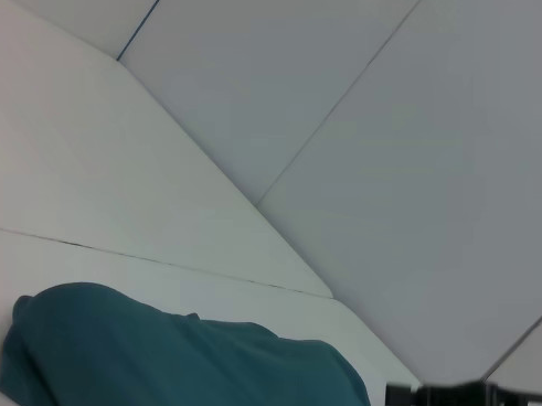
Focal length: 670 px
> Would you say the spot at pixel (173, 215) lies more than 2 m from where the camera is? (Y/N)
N
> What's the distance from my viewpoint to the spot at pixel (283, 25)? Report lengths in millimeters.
989 mm
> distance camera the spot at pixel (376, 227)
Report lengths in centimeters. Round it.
86 cm
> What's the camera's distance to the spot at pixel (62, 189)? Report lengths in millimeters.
535 mm
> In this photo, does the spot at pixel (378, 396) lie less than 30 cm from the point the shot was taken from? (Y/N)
N
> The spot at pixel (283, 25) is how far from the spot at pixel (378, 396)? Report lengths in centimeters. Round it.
57 cm
